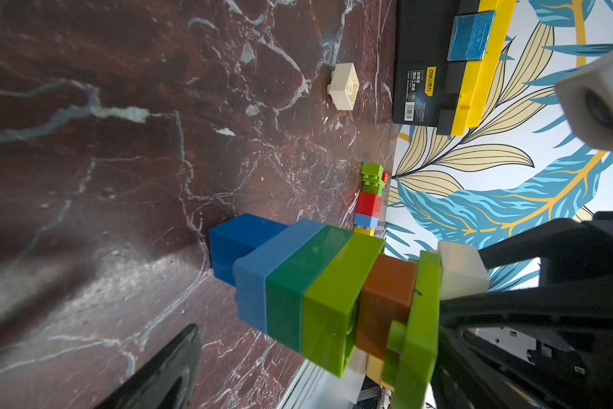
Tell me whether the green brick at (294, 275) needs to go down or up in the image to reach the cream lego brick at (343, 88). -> Up.
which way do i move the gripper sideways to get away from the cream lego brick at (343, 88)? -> Left.
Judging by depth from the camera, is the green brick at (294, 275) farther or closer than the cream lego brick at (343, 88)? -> Closer.
